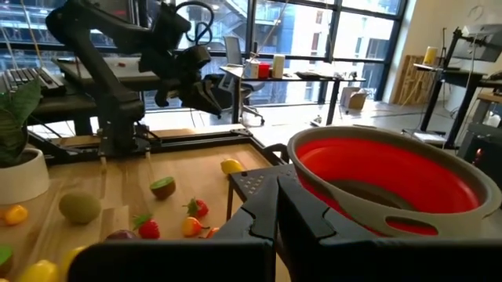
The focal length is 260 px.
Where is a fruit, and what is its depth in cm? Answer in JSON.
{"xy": [79, 204], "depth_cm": 43.5}
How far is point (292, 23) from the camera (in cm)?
385.8
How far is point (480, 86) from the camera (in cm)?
254.1
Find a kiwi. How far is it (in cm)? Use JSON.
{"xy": [162, 187], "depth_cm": 51.0}
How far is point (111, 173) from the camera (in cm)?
60.3
